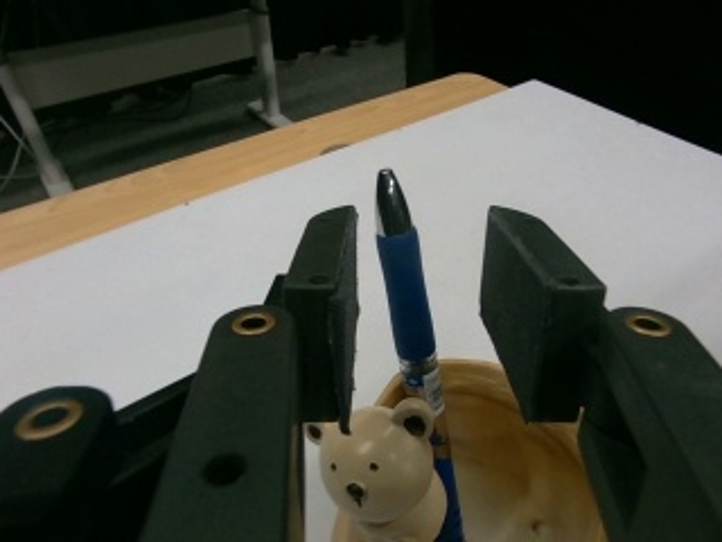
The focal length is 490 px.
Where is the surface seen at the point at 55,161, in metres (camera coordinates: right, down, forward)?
(-0.899, -0.323, 1.482)

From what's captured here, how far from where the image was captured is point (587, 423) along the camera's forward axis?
0.082 m

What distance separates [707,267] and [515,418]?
22.7 cm

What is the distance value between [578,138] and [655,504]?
16.95 inches

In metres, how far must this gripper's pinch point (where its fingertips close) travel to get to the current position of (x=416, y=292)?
0.021

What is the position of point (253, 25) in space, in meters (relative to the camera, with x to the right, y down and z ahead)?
(-0.344, -0.791, 1.595)

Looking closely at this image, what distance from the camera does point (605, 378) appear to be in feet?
0.243

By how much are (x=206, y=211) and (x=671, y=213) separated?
1.102ft

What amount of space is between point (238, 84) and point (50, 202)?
1840 mm

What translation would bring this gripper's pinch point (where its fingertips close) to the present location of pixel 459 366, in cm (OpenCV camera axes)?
(1.7, 2.9, 4.8)

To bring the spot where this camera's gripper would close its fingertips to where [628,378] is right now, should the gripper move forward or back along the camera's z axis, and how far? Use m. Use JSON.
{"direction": "back", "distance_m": 0.046}

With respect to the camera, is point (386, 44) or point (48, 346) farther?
point (386, 44)

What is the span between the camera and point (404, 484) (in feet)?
0.360

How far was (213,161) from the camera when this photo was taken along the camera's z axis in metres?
0.438

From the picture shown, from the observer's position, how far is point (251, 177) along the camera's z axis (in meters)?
0.417

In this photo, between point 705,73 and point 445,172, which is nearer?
point 445,172

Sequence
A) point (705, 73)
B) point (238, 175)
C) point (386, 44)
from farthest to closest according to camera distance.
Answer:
point (386, 44)
point (705, 73)
point (238, 175)

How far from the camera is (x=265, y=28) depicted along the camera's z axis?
1592mm

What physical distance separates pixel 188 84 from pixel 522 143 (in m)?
1.818

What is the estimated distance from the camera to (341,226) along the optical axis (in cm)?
10.3

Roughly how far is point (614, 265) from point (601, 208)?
63 mm

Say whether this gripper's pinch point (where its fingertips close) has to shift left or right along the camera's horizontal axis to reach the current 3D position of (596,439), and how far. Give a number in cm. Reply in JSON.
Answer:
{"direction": "right", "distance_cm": 2.3}

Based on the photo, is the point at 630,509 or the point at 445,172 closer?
the point at 630,509

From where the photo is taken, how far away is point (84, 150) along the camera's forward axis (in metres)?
1.671

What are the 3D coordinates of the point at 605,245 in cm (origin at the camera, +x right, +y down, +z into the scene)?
(16.5, -1.8, 32.1)

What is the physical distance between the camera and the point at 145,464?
2.61 inches

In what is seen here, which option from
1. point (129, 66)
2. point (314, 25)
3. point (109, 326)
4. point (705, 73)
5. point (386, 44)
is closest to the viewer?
point (109, 326)
